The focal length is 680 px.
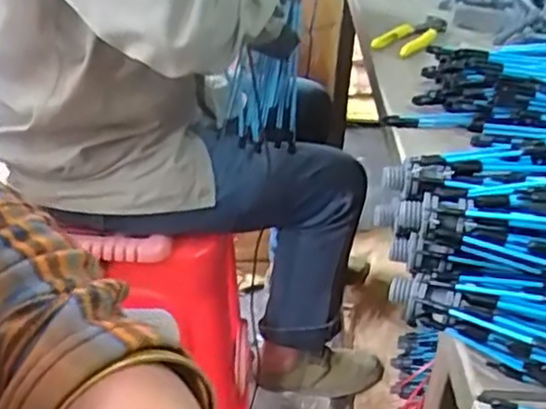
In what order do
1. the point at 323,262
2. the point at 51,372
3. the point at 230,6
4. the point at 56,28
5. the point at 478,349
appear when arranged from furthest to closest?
the point at 323,262 → the point at 56,28 → the point at 230,6 → the point at 478,349 → the point at 51,372

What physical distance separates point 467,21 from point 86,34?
0.50m

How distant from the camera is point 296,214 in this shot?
1032 mm

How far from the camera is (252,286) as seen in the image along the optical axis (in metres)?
1.63

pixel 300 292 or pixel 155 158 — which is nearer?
pixel 155 158

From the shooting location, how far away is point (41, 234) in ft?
0.92

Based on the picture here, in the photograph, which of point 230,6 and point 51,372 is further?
point 230,6

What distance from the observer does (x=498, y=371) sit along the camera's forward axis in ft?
1.13

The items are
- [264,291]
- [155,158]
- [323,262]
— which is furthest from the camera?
[264,291]

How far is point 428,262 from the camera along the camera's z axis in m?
0.39

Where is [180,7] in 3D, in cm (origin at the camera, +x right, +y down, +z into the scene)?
(-8.7, -18.7, 67.1)

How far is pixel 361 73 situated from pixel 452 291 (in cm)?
212.2

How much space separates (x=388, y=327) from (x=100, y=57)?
0.74 meters

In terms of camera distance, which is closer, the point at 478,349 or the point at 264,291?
the point at 478,349

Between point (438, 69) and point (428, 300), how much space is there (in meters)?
0.39

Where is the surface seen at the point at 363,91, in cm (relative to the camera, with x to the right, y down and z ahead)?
(32.1, -39.9, 242.8)

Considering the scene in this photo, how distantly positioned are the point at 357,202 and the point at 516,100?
484 mm

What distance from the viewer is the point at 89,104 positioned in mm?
898

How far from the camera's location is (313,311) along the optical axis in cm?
113.4

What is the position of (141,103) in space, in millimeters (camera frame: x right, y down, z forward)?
(-168, -129, 903)

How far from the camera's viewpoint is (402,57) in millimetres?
791

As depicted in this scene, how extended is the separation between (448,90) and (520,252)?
12.87 inches

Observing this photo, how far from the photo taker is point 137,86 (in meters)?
0.89
